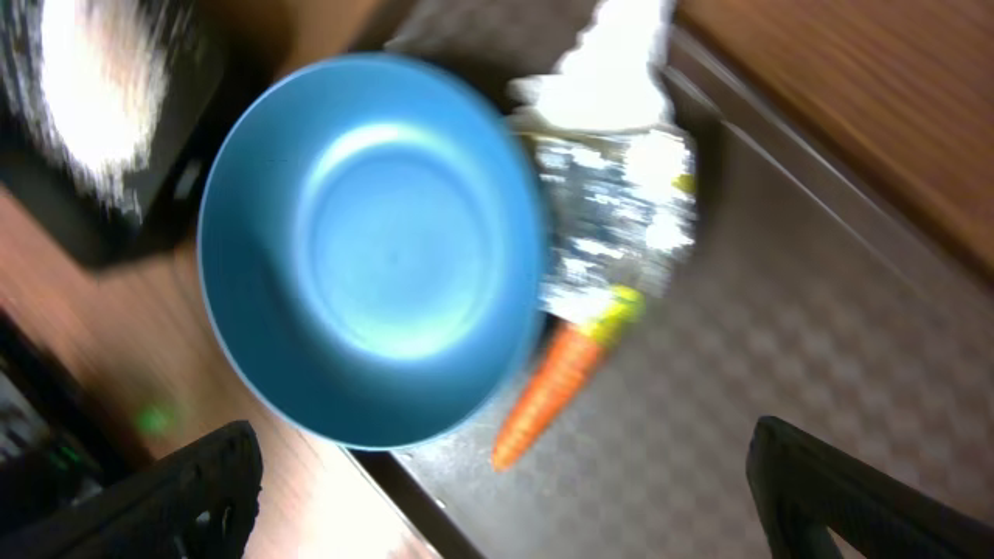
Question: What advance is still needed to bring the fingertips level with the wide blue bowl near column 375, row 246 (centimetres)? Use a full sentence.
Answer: The remaining forward travel before the fingers are even with the wide blue bowl near column 375, row 246 is 21 centimetres.

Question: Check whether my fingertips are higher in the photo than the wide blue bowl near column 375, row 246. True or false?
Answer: False.

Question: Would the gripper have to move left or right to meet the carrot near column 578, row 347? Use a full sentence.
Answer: To reach the carrot near column 578, row 347, the hand has to go right.

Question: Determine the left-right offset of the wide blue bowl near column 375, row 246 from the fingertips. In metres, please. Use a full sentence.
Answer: The lateral move that lines the hand up with the wide blue bowl near column 375, row 246 is 0.07 metres to the left.

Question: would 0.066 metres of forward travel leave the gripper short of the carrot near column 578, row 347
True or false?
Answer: True

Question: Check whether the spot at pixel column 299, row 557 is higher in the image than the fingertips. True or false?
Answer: False.

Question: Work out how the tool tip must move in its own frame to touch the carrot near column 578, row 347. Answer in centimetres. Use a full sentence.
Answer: In the end effector's own frame, reaching the carrot near column 578, row 347 takes a move of 4 centimetres to the right, 7 centimetres down and 14 centimetres forward.

